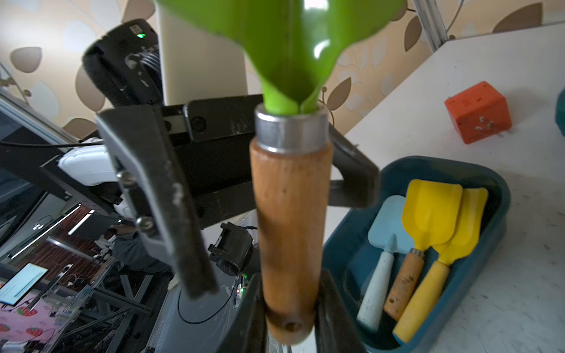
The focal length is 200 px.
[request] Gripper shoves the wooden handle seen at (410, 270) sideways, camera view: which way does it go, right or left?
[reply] Right.
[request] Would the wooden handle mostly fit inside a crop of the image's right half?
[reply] Yes.
